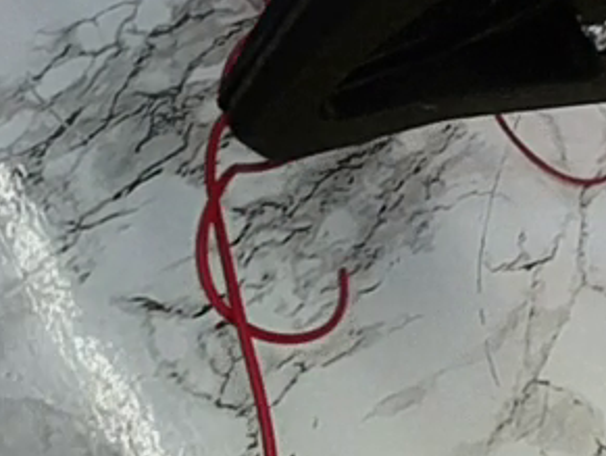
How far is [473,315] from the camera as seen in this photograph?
0.214m

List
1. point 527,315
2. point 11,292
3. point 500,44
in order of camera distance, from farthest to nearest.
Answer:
point 527,315 > point 11,292 > point 500,44

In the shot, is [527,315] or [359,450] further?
[527,315]

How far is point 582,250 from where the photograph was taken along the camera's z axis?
0.233 metres

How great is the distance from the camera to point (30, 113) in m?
0.196

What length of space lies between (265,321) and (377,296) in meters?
0.035

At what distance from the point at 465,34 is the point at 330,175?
10.0 cm

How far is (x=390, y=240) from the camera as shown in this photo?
0.703 ft

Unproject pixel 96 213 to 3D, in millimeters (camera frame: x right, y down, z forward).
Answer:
(-58, -3, 192)

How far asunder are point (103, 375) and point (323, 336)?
62mm

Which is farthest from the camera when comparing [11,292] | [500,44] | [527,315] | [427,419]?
[527,315]

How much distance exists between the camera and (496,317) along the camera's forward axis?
0.216 metres

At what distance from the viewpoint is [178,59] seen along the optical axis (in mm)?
216

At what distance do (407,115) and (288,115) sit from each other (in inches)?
0.85

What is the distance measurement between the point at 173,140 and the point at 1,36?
2.59 inches

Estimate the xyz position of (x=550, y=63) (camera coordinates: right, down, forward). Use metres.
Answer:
(0.043, -0.028, 0.114)

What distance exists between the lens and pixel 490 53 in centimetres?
11.9

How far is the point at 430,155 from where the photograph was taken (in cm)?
22.9

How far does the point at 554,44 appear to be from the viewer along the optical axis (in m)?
0.114

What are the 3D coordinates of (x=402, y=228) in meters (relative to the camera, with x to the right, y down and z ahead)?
(0.031, 0.000, 0.217)

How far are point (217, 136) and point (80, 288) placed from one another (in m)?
0.057

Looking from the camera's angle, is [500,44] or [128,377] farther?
[128,377]

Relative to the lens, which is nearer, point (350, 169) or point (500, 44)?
point (500, 44)
